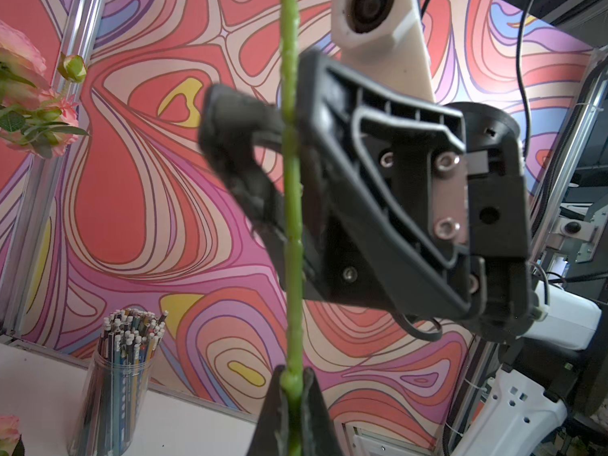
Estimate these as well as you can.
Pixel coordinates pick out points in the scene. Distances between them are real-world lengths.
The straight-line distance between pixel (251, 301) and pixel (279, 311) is 2.6 in.
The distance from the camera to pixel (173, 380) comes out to 23.8 in.
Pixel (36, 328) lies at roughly 22.3 in from the camera.
